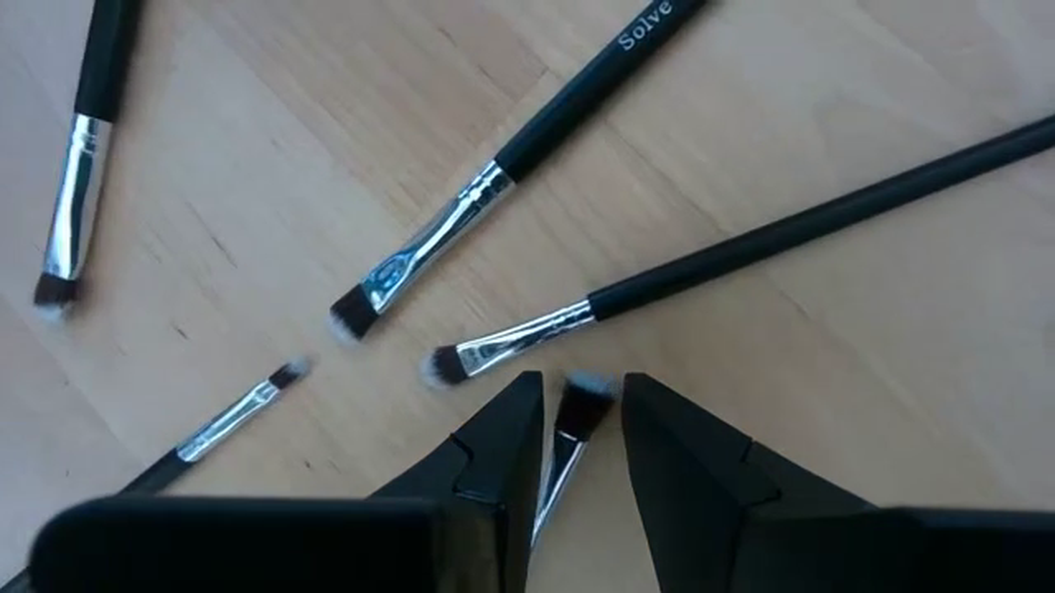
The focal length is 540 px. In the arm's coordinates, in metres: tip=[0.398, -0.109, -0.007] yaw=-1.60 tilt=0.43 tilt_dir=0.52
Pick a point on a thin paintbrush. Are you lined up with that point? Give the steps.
Thin paintbrush: pixel (459, 361)
Where the gripper would land: (582, 393)
Offset right in the picture ~ -0.027 m
Offset up in the picture ~ 0.006 m
Picture right, in the arm's axes = (cos(yaw), sin(yaw)) = (cos(-1.60), sin(-1.60)) = (-0.029, -1.000)
Picture up, in the arm's axes = (-sin(yaw), cos(yaw)) = (1.000, -0.029)
Move = offset right * picture right + offset up * picture up = -0.027 * (-0.029, -1.000) + 0.006 * (1.000, -0.029) = (0.007, 0.027) m
Goal = tip + move = (0.398, -0.109) + (0.007, 0.027) = (0.405, -0.082) m
Distance to move = sqrt(0.007**2 + 0.027**2) = 0.028 m
Lined up (within 0.02 m)? 0.028 >= 0.02, so no
